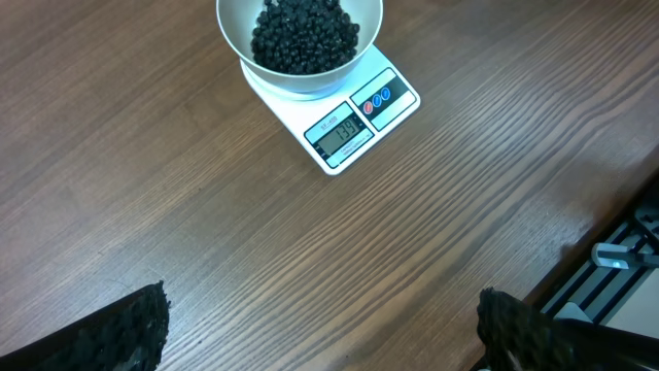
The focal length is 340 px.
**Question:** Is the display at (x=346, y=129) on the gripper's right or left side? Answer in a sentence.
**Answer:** The display at (x=346, y=129) is positioned to the gripper's right.

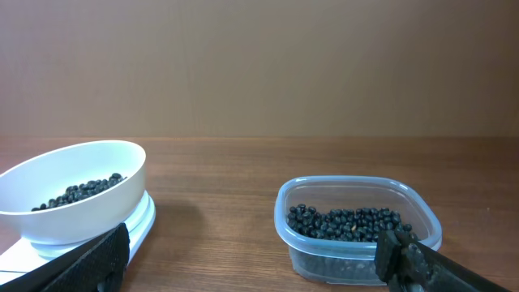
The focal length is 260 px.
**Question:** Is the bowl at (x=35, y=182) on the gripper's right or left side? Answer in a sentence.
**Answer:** The bowl at (x=35, y=182) is positioned to the gripper's left.

